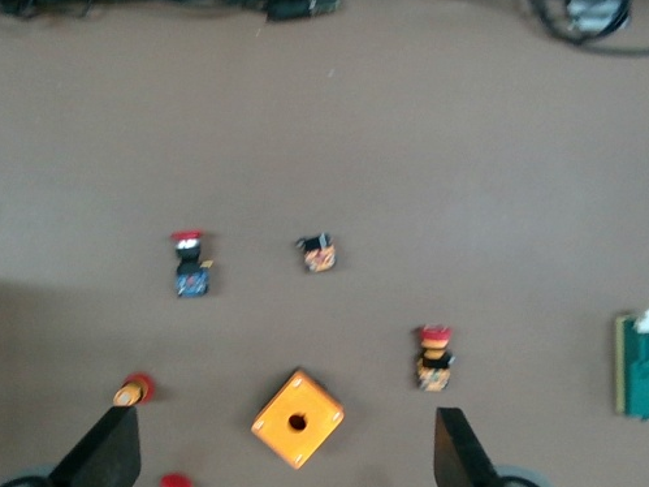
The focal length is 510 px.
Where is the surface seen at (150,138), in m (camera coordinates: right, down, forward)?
(-0.219, -0.131, 0.636)

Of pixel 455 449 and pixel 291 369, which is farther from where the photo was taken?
pixel 291 369

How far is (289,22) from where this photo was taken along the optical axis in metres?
0.640

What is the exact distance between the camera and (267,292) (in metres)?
0.632

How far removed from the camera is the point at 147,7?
25.19 inches

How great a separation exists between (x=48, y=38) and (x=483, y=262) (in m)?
0.617

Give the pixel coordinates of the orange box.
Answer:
(297, 419)

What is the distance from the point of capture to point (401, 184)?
0.637 meters

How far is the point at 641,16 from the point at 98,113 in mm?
705

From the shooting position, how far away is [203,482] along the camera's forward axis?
62.6 centimetres

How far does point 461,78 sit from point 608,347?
0.389 metres

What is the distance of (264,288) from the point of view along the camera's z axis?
2.074 feet

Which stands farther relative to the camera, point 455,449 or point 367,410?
point 367,410

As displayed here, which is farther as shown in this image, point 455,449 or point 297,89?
point 297,89

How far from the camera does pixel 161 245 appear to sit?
2.077 feet

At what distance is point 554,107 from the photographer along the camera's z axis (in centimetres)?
64.0

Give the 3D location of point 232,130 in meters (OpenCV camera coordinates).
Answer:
(-0.116, -0.141, 0.637)

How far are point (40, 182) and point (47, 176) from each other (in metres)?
0.012

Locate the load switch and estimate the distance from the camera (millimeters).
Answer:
(647, 363), 593 millimeters
